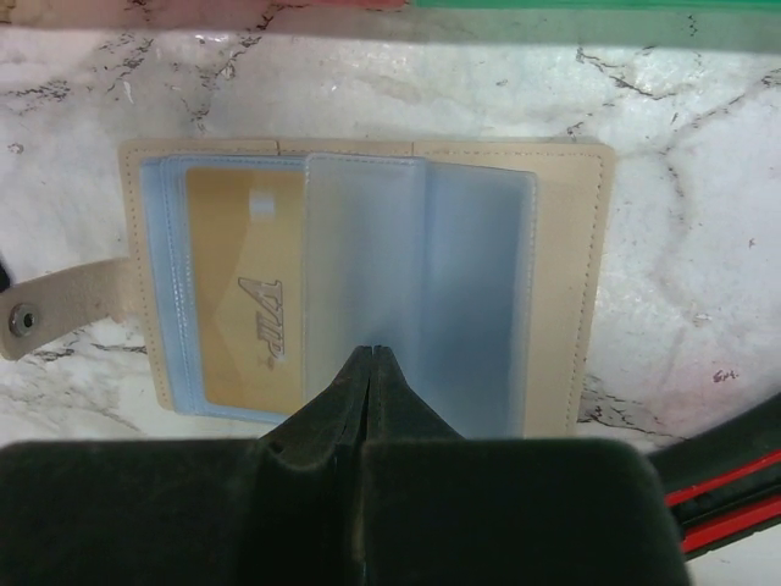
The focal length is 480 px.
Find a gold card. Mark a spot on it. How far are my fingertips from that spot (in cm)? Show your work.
Where the fingertips would meet: at (374, 359), depth ≈ 14.9 cm
Gold card: at (245, 210), depth ≈ 15.6 cm
Ahead = object depth - fingertip depth = 15.6 - 14.9 = 0.7 cm
Right of the fingertips ≈ -4.2 cm
Down from the fingertips ≈ -4.7 cm
Total distance = √(ahead² + right² + down²) = √(0.7² + (-4.2)² + (-4.7)²) = 6.3 cm
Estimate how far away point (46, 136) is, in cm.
16.7
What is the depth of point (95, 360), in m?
0.194
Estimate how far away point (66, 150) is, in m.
0.167
